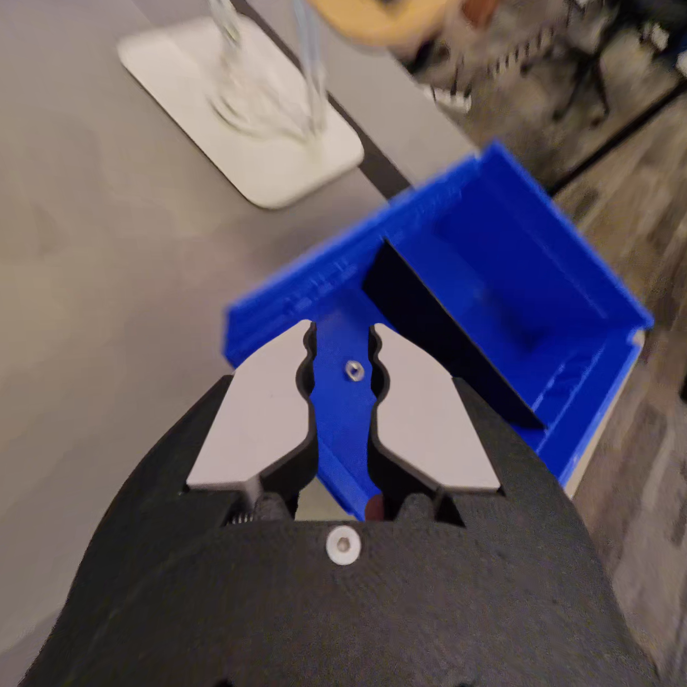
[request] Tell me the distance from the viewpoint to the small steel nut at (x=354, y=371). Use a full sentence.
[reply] The small steel nut at (x=354, y=371) lies at roughly 10.7in from the camera.
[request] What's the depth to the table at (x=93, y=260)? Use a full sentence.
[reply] By my estimate, the table at (x=93, y=260) is 9.4in from the camera.
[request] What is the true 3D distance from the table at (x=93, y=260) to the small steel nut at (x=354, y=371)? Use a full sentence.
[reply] The real-world distance between the table at (x=93, y=260) and the small steel nut at (x=354, y=371) is approximately 9.5in.
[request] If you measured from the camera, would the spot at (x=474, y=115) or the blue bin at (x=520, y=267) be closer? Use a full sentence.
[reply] Of the spot at (x=474, y=115) and the blue bin at (x=520, y=267), the one in front from the camera's view is the blue bin at (x=520, y=267).
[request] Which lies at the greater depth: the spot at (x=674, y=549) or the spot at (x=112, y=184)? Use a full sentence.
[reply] Of the spot at (x=674, y=549) and the spot at (x=112, y=184), the one with the larger depth is the spot at (x=674, y=549).
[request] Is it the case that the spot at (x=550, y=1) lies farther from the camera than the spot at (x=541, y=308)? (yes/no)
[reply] Yes.
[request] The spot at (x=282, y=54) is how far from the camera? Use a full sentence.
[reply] In this image, the depth of the spot at (x=282, y=54) is roughly 13.7in.
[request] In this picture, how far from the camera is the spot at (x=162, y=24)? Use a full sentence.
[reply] From the lens, the spot at (x=162, y=24) is about 12.5in away.
